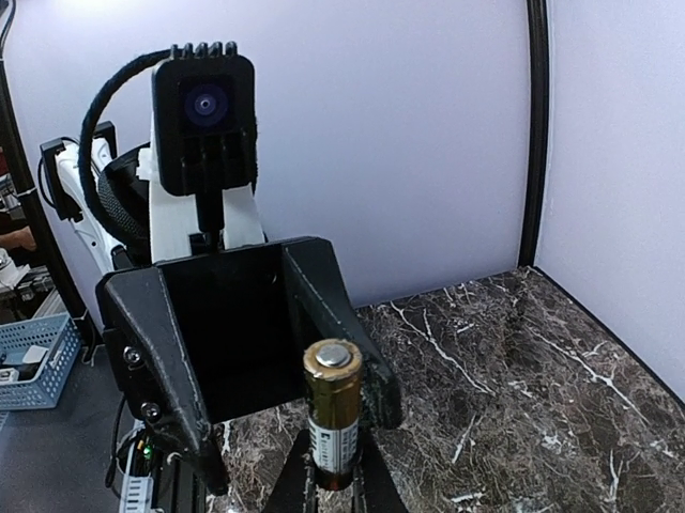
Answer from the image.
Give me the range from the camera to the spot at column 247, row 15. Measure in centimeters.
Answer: Somewhere near 48.0cm.
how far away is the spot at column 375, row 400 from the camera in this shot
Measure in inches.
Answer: I'd estimate 3.5in.
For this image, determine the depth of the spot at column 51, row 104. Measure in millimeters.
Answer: Looks like 462mm.
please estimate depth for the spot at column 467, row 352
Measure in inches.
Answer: 22.4in, roughly.
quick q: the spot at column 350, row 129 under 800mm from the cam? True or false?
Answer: true
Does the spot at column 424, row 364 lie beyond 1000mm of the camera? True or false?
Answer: false
